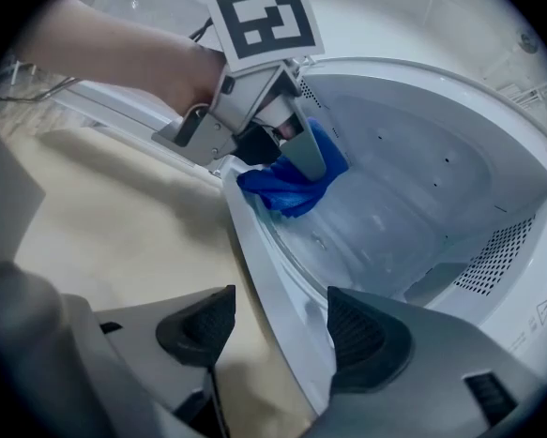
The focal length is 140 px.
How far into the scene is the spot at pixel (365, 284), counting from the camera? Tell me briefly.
9 inches, roughly.
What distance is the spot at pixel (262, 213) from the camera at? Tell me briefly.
Looks like 6 inches.
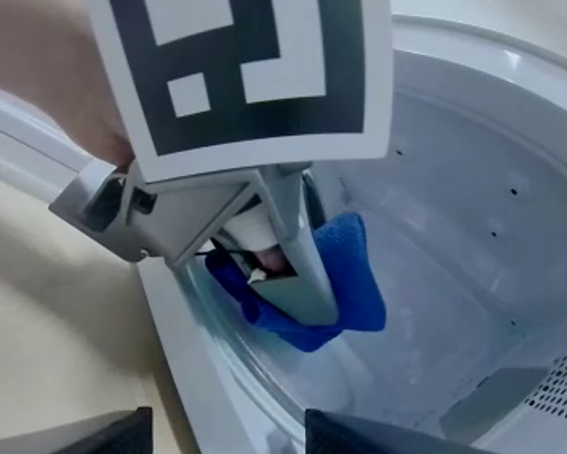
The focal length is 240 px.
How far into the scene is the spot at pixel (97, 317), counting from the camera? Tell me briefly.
5 inches, roughly.
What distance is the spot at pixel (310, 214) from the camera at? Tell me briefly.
Looks like 6 inches.
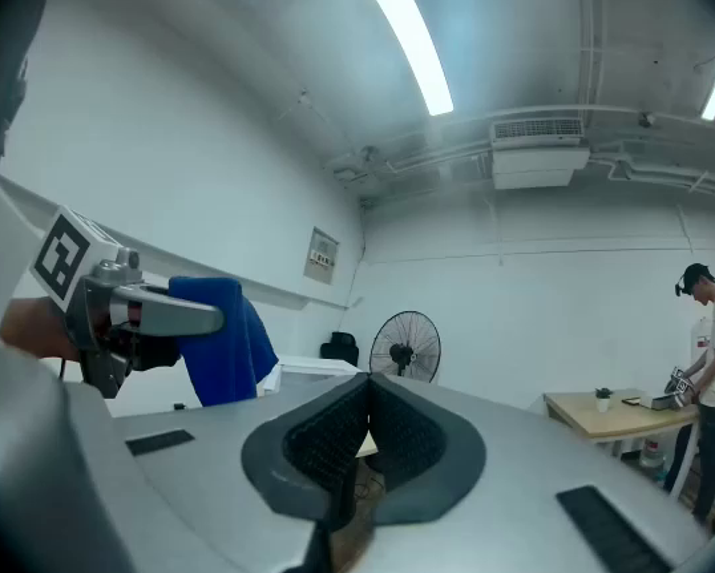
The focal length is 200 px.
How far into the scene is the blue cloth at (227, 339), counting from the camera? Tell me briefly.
7 inches, roughly.
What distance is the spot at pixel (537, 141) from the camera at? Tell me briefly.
Looks like 46 inches.
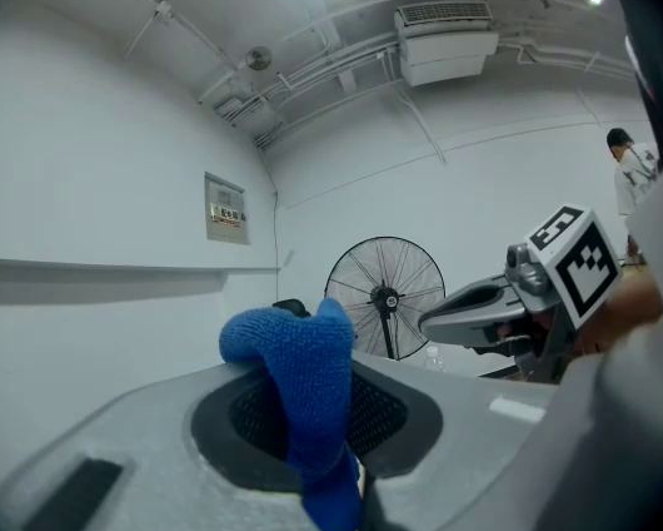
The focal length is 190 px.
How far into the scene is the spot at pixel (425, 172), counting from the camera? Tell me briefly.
63 inches, roughly.
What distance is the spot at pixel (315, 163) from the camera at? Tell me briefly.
Looks like 76 inches.
